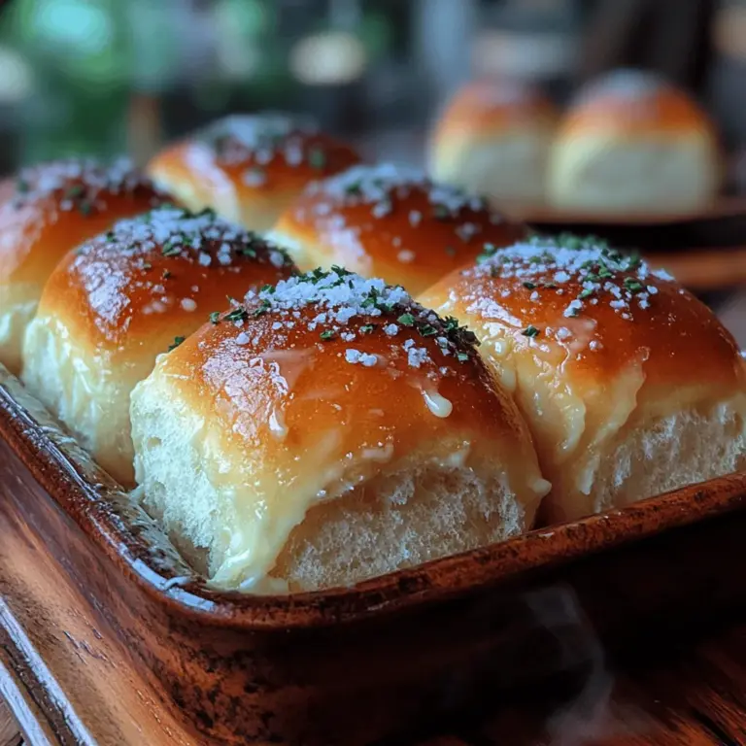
Query: quick q: the baked bread roll seen at (329, 440) under 50 cm from the cam?
Result: yes
Query: quick q: the point at (538, 304) under 16 cm from the cam?
Result: no
Query: quick q: the point at (75, 389) under 17 cm from the cam?
Result: no
Query: quick q: the point at (454, 394) under 50 cm from the cam?
Result: yes
Query: quick q: the point at (531, 377) under 70 cm from the cam?
Result: yes
